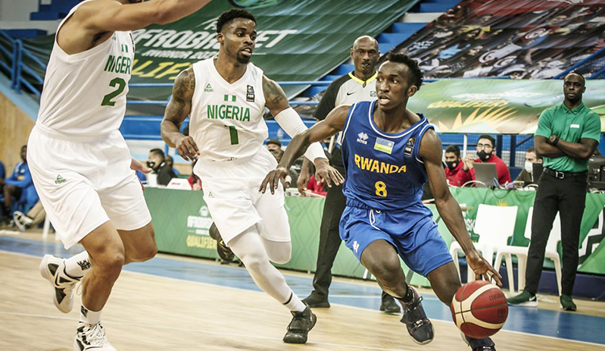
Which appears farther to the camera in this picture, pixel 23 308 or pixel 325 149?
pixel 325 149

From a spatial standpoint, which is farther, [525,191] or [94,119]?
[525,191]

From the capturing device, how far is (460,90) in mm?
12207

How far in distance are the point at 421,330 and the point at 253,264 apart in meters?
1.24

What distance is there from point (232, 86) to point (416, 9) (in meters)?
14.2

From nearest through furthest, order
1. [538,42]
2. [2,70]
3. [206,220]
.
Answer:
[206,220], [538,42], [2,70]

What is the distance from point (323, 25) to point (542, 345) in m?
14.8

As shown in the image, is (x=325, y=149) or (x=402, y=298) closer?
(x=402, y=298)

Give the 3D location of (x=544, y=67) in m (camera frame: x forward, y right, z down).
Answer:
(15.06, 4.68, -2.09)

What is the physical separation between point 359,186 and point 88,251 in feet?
6.17

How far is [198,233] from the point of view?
12.6 m

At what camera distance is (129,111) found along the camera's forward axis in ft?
63.7

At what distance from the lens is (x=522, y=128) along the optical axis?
11473 mm

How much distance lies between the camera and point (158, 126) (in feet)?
60.2

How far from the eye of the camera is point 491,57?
15951 millimetres

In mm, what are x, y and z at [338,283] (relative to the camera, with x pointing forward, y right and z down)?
(10179, 475, 1405)

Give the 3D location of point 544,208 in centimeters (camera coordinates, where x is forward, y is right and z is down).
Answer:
(851, 265, 36)

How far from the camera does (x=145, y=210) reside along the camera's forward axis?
492cm

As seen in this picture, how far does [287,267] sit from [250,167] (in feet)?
19.2

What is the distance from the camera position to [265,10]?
70.7 feet

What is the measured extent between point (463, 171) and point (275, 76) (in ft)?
27.2

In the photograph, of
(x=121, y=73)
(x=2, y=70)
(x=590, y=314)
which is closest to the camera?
(x=121, y=73)

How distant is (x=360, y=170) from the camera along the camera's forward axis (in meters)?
5.28
